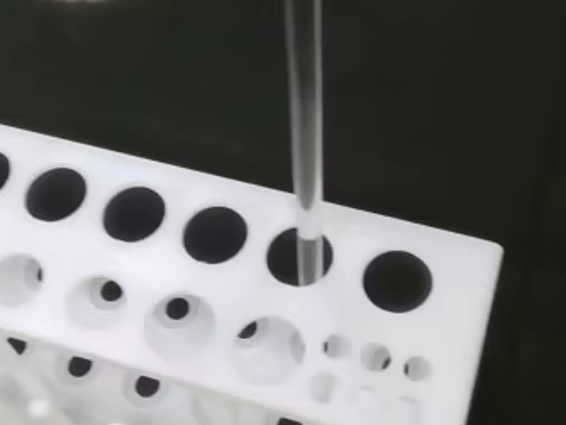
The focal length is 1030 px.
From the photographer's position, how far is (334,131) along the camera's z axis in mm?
466

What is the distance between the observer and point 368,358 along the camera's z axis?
326 mm

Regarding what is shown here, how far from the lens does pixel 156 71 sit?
0.488 metres

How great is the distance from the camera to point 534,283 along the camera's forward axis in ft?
1.399

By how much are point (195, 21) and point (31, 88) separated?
8.6 centimetres

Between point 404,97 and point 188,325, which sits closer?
point 188,325

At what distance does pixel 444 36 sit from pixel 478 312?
0.198m

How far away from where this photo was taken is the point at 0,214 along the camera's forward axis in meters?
0.354

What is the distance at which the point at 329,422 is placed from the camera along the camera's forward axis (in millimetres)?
312

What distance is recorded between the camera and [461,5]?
1.617ft

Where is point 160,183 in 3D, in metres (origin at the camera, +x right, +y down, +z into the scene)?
(-0.042, -0.010, 0.355)

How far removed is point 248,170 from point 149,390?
0.106m

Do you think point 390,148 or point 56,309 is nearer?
point 56,309

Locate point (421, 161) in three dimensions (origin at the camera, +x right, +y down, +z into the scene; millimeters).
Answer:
(61, -22, 456)

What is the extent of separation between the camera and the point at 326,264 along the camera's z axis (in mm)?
347

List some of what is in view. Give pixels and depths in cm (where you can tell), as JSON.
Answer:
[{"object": "white test tube rack", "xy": [136, 307], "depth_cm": 33.4}, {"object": "clear glass rod", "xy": [299, 33]}]

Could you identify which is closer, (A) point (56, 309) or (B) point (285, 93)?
(A) point (56, 309)

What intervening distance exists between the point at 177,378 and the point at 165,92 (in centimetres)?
19.6
